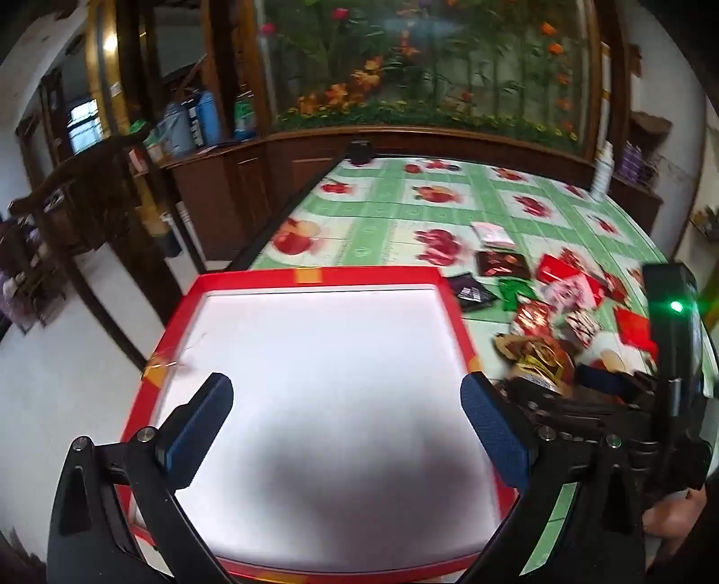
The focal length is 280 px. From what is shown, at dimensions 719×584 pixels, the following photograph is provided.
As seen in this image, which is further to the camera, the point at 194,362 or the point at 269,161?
the point at 269,161

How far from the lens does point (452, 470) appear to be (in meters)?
0.150

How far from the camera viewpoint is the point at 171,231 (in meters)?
1.746

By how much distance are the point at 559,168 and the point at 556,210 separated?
1.018 metres

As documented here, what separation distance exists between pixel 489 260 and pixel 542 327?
116 millimetres

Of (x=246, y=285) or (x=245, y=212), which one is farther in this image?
(x=245, y=212)

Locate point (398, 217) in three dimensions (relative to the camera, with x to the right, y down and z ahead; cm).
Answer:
(8.3, -12.2, 41.9)

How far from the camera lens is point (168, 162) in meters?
1.297

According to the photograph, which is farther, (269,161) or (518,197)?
(269,161)

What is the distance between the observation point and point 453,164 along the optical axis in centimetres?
62.1

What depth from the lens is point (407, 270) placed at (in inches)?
10.90

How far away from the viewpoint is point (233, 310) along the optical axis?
10.70 inches

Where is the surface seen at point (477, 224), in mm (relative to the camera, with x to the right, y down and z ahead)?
(196, -105, 372)

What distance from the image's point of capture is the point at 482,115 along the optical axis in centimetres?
104.3

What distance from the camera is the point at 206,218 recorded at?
1.510 meters

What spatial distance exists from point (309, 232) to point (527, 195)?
475 millimetres

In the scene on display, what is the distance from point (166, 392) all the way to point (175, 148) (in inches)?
65.50
